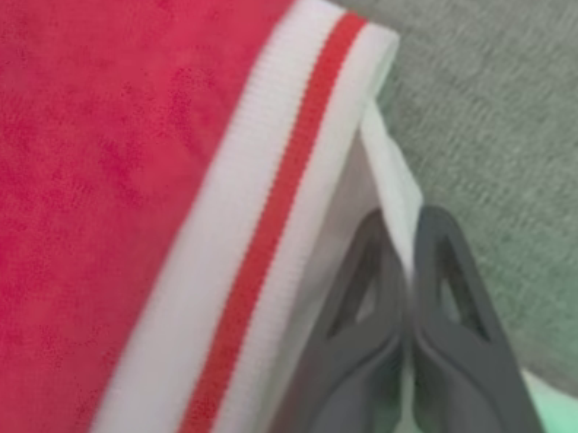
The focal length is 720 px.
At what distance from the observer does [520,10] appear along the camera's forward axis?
121mm

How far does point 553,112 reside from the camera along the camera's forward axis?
11.8 centimetres

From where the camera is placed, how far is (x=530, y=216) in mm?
116

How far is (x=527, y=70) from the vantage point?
4.71 inches
